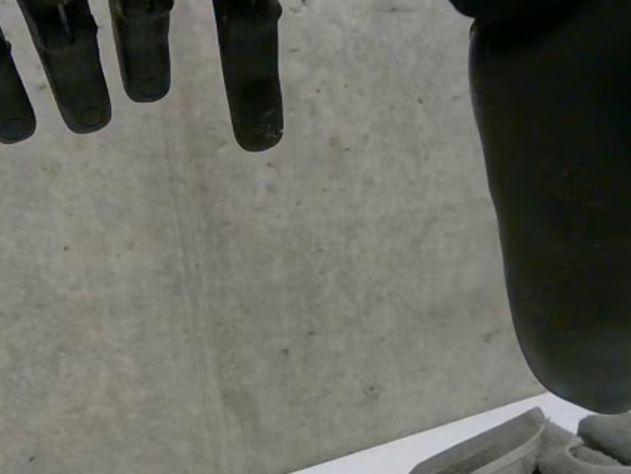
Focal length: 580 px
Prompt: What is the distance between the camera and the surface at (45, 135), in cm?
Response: 59.5 cm.

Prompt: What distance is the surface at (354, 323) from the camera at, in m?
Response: 0.755 m.

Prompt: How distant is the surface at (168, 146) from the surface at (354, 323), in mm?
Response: 320 mm.

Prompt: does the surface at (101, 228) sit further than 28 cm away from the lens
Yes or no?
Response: Yes.

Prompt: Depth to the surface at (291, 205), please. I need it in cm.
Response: 71.9 cm.

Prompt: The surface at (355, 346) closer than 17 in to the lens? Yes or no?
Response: No.

